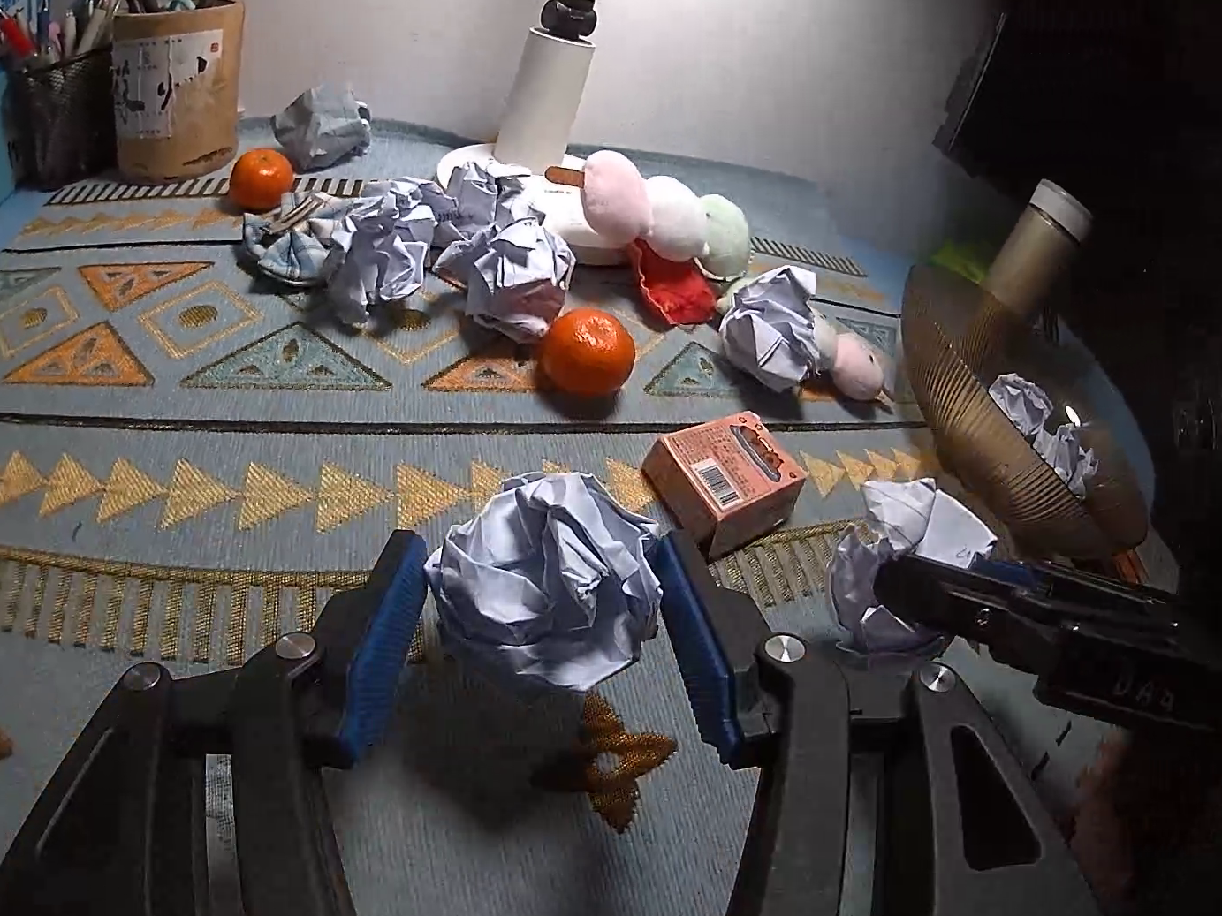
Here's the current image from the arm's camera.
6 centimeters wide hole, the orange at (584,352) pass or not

yes

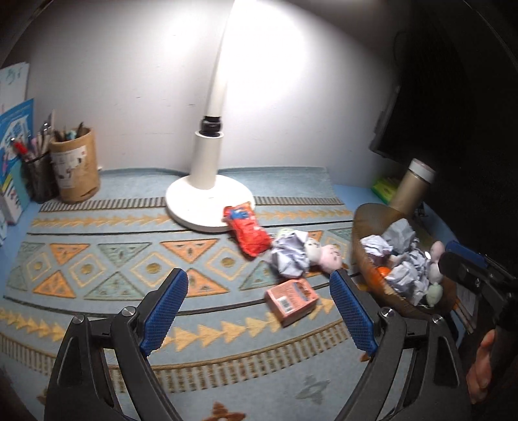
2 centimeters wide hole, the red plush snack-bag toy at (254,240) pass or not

no

